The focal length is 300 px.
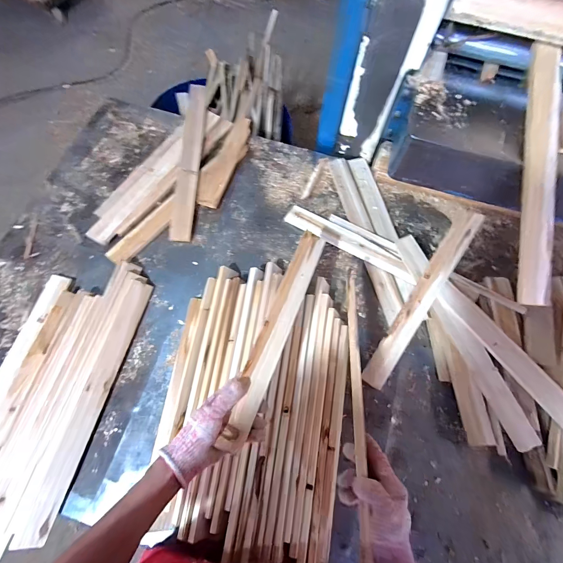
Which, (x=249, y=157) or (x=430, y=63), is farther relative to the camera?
(x=249, y=157)

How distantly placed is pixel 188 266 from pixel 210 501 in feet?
1.629

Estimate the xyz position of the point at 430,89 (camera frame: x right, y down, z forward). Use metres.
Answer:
(0.310, -0.397, 0.635)

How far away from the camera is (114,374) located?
25.76 inches

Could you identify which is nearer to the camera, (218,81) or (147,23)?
(218,81)

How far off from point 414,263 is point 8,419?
0.908 m

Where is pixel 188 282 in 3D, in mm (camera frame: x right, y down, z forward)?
(-226, 3, 750)

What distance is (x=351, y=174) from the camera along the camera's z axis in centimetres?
84.9

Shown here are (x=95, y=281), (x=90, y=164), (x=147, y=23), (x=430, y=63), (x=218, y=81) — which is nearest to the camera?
(x=430, y=63)

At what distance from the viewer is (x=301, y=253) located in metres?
0.625

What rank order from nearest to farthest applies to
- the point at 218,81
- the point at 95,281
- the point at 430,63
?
the point at 430,63 → the point at 95,281 → the point at 218,81

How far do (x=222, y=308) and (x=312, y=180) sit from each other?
1.428 feet

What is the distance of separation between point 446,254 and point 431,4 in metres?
0.458

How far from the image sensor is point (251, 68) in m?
1.177

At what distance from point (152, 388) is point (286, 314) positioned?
13.49 inches

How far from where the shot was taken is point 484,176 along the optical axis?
2.026 ft

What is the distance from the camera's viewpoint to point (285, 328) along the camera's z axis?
0.559 meters

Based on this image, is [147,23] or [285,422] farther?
[147,23]

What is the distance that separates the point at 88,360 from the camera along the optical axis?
63.9 centimetres

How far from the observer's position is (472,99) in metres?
0.631

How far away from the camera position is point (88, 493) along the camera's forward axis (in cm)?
57.8

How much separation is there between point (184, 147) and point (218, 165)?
9.8 centimetres

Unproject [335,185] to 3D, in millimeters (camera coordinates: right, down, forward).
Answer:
(150, -266, 849)
